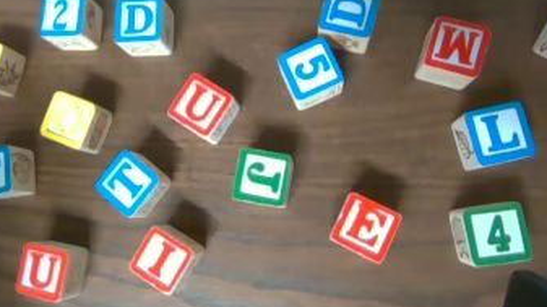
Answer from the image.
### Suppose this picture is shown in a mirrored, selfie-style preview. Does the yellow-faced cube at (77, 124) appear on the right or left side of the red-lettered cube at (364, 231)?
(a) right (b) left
a

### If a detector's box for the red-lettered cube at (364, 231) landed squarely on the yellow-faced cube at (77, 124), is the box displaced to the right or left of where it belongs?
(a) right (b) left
b

